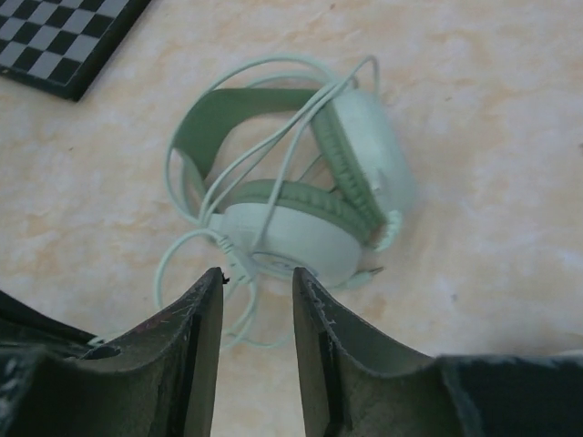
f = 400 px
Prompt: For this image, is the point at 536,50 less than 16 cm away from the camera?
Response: no

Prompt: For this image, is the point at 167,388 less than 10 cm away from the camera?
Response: yes

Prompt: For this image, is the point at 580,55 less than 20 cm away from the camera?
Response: no

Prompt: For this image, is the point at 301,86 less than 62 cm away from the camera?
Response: yes

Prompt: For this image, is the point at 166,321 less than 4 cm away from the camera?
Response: no

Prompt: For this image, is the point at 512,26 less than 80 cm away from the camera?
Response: yes

